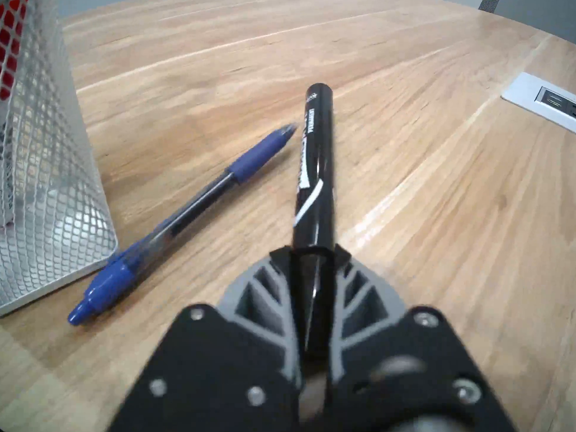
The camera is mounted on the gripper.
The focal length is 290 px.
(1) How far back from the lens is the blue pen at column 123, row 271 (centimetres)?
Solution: 10.1
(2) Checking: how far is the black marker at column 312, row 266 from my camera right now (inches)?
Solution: 4.3
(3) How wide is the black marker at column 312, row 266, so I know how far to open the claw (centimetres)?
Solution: 1.7
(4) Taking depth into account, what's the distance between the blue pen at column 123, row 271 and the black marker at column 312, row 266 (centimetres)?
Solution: 7.3
